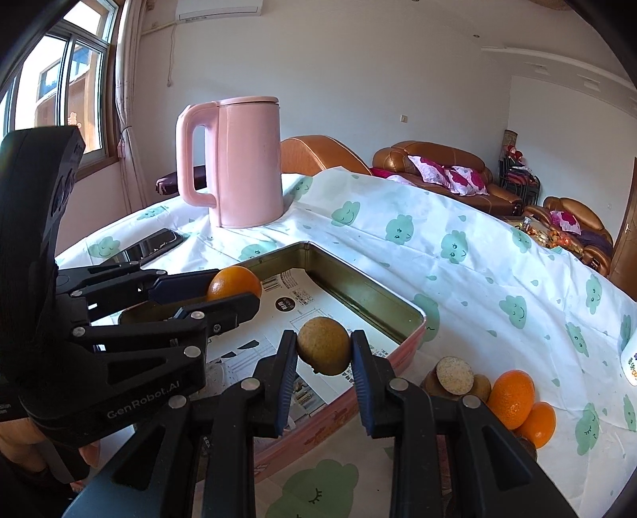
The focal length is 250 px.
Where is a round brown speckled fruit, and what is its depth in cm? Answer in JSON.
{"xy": [323, 351], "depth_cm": 10.3}
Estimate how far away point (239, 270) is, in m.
0.152
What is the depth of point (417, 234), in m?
0.361
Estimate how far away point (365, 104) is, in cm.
212.3
